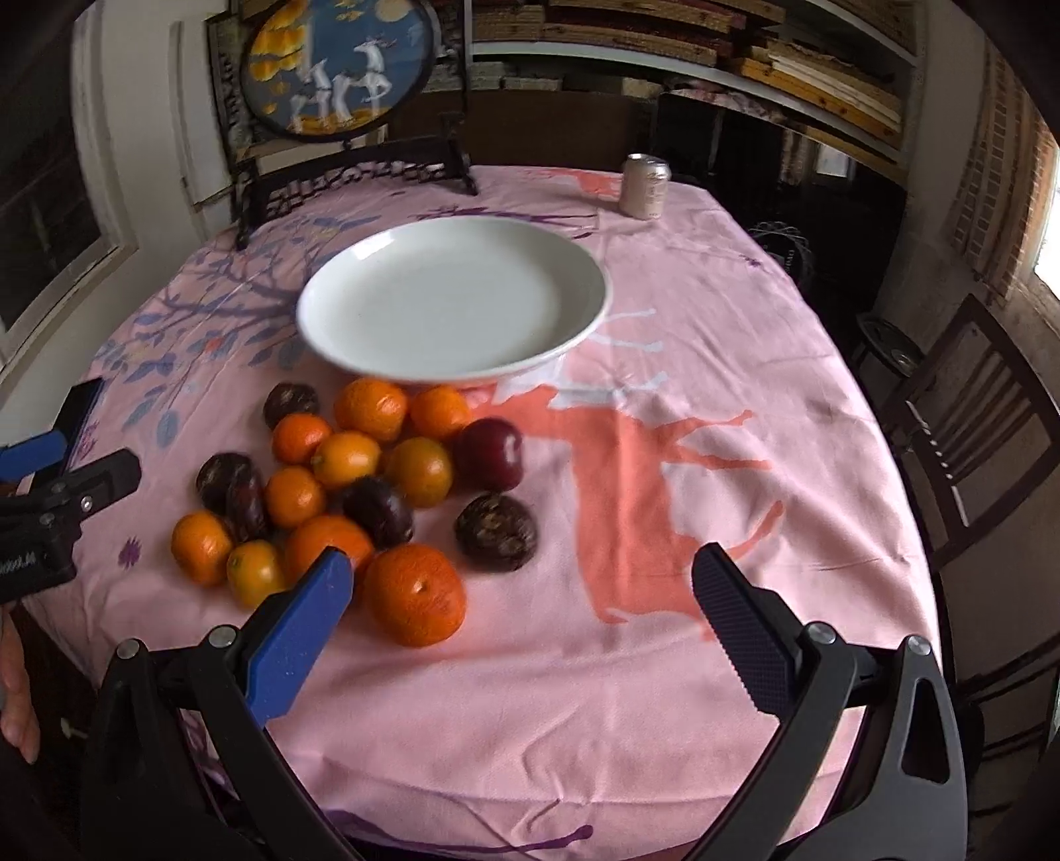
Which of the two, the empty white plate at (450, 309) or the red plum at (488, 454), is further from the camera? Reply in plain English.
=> The empty white plate is the more distant one.
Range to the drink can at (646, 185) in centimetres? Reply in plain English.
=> Roughly 45.8 centimeters.
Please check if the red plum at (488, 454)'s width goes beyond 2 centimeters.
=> Yes
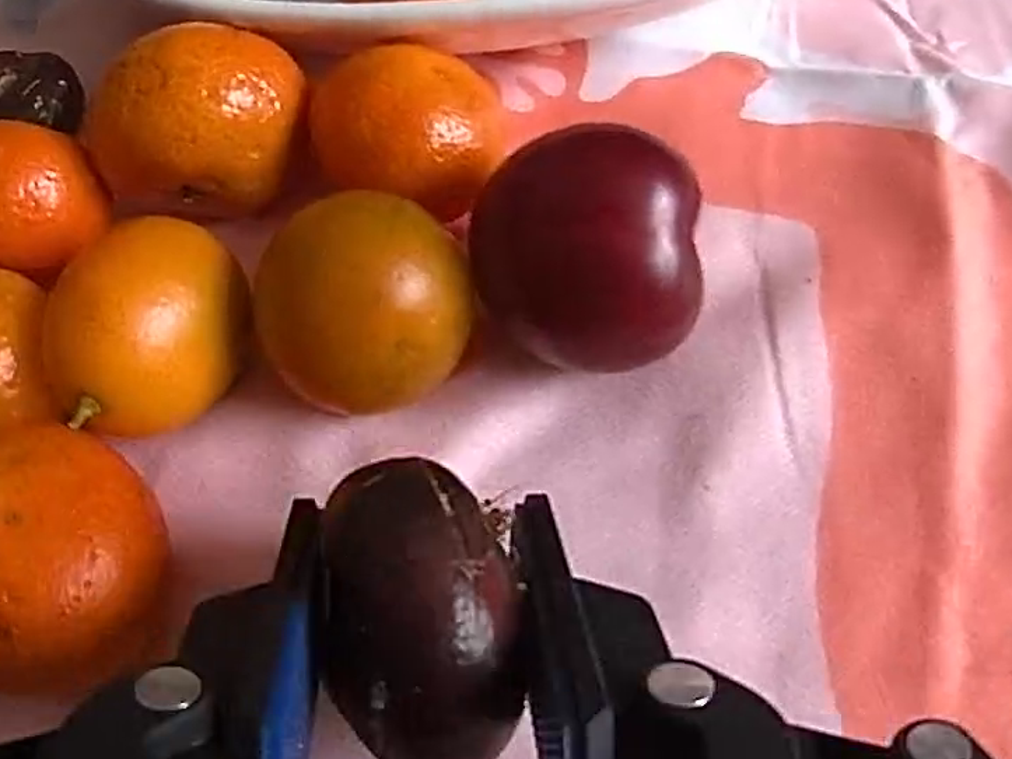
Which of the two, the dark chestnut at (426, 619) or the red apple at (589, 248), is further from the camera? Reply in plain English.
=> The red apple is the more distant one.
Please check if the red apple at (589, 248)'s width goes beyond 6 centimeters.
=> No
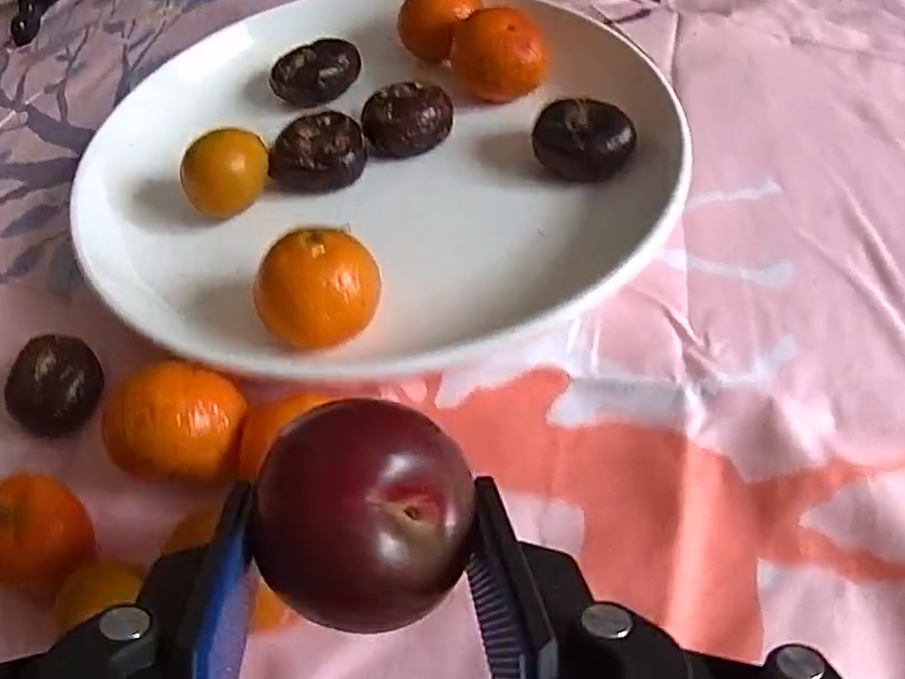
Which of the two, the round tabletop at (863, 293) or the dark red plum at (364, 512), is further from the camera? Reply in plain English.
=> The round tabletop is the more distant one.
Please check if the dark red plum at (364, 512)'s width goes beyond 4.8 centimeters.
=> No
